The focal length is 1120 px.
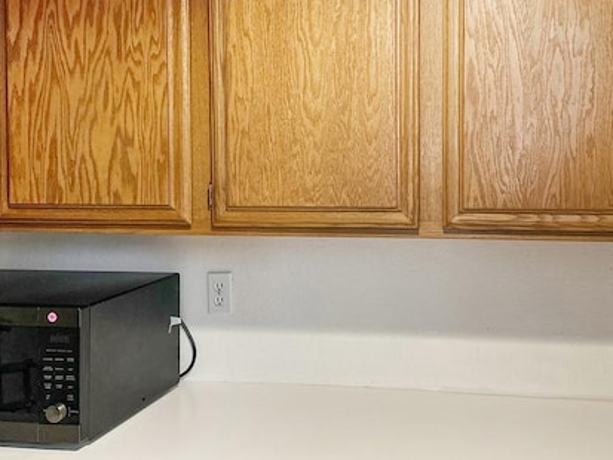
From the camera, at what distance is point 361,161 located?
228cm

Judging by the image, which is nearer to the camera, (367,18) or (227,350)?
(367,18)

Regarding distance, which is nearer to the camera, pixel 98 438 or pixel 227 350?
pixel 98 438

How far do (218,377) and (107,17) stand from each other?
0.91 m

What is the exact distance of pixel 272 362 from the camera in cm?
268

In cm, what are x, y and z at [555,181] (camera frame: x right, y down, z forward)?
(49, -9, 222)

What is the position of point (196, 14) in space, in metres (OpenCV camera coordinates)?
(-0.23, -0.45, 2.33)

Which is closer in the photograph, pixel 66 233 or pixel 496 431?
pixel 496 431

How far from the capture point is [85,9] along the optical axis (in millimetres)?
2342

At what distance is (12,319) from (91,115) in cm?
48

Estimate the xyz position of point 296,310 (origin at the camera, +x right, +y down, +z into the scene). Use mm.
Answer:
(-25, 193, 2666)

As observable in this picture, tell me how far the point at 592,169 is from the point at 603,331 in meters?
0.50

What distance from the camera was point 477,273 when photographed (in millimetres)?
2586

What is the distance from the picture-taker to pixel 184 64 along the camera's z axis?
2329 mm

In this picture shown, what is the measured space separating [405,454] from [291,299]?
0.64 m

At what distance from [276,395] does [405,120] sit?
0.73m

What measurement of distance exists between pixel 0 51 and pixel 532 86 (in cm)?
112

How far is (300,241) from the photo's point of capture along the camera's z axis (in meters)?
2.65

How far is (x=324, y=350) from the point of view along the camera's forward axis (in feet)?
8.72

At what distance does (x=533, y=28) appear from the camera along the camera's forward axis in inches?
86.8

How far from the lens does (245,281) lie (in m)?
2.68
